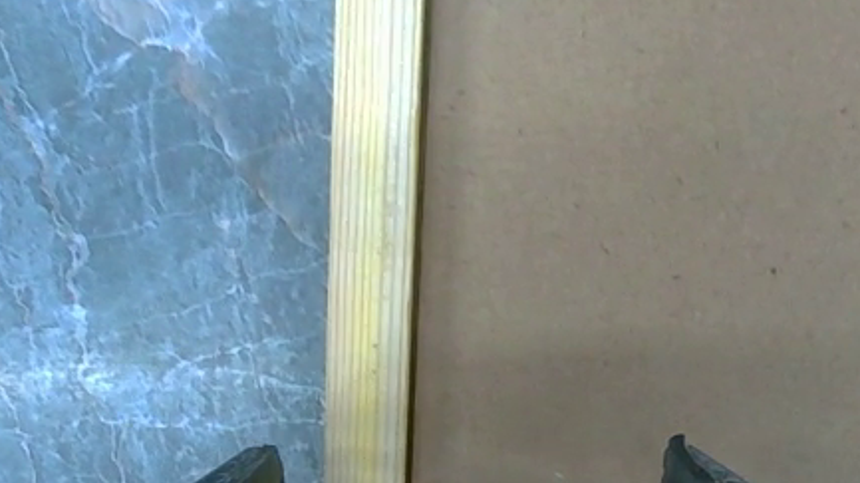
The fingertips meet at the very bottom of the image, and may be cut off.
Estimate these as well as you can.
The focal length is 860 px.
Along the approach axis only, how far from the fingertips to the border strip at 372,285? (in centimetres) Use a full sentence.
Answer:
The forward distance from the fingertips along the approach axis to the border strip at 372,285 is 2.9 centimetres.
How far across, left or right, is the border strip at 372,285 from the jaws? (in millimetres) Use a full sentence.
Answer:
Relative to the jaws, the side-to-side position of the border strip at 372,285 is 18 millimetres left.
